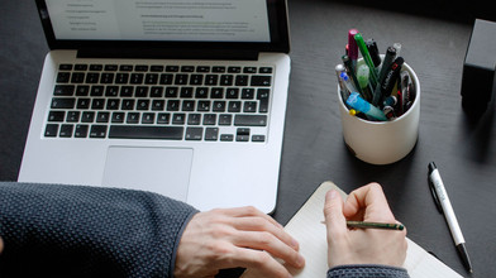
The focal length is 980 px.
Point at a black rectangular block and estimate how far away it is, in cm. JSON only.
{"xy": [481, 63], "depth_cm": 114.7}
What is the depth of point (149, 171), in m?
1.185
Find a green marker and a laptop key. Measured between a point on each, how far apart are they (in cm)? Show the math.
Green marker: pixel (367, 60), depth ≈ 110.1 cm
Laptop key: pixel (146, 132), depth ≈ 119.8 cm
Offset across the image ≈ 27.9 cm
Depth offset = 119.8 − 110.1 = 9.7 cm
Straight-line distance = √(offset across the image² + depth offset²) = √(27.9² + 9.7²) = 29.5 cm
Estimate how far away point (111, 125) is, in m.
1.204
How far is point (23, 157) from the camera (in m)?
1.194
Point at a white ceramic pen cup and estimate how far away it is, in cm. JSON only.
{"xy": [382, 132], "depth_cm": 111.5}
